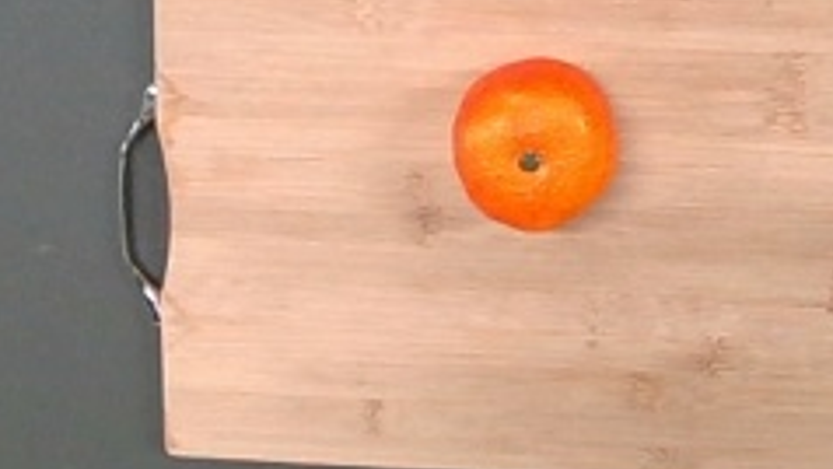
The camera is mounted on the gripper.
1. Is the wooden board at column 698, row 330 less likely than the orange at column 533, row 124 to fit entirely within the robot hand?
yes
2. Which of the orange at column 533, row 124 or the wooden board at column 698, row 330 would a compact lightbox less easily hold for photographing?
the wooden board
